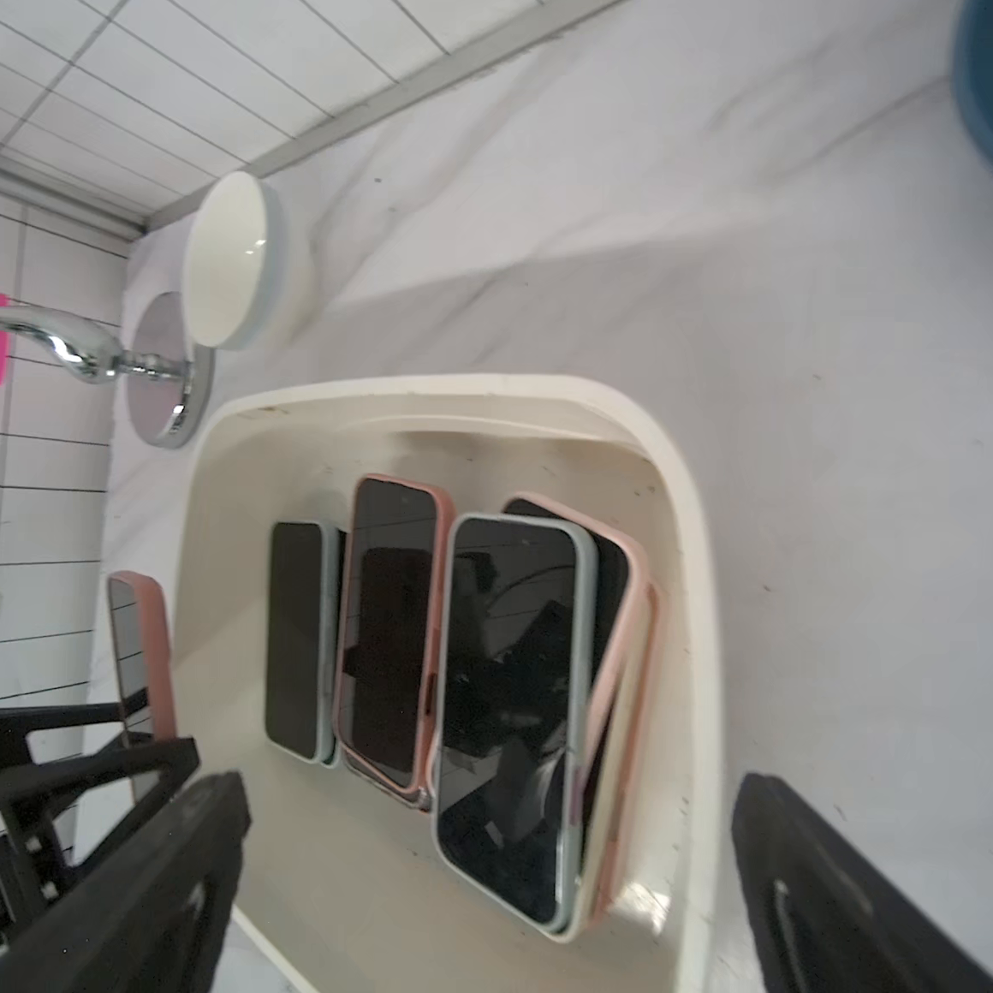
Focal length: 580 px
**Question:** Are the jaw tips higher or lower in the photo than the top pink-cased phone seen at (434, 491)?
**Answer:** lower

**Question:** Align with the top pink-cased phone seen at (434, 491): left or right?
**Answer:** left

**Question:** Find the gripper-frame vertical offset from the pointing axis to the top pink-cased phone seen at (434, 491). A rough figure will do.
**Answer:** down 0.05 m

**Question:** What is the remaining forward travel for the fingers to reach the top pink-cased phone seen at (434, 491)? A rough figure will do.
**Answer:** around 0.20 m

